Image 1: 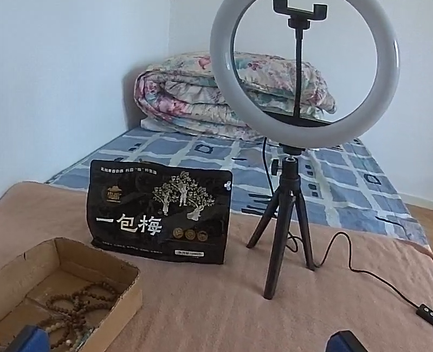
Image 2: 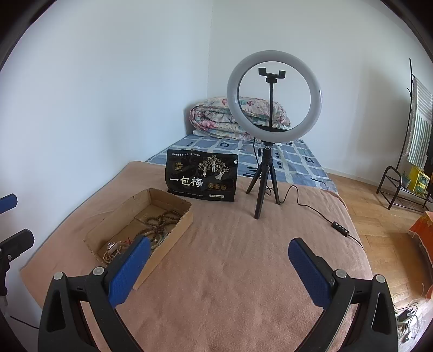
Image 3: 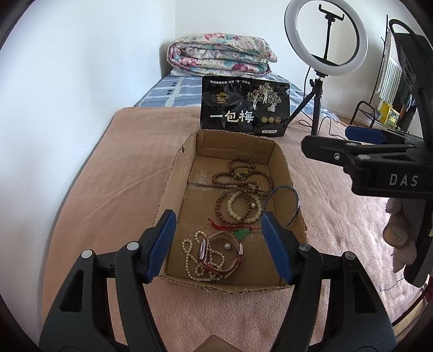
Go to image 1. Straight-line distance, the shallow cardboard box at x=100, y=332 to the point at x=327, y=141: 0.364 m.
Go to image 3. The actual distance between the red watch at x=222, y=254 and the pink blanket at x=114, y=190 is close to 0.220 m.
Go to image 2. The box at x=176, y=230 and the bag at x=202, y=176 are 0.218 m apart.
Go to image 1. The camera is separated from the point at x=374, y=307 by 0.455 m.
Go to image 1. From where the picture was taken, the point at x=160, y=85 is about 1.225 m away.
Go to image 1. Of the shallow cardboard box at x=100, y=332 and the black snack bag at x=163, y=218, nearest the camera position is the shallow cardboard box.
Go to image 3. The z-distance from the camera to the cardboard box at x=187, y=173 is 0.290 m.
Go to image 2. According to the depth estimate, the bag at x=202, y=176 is 0.528 m from the camera.
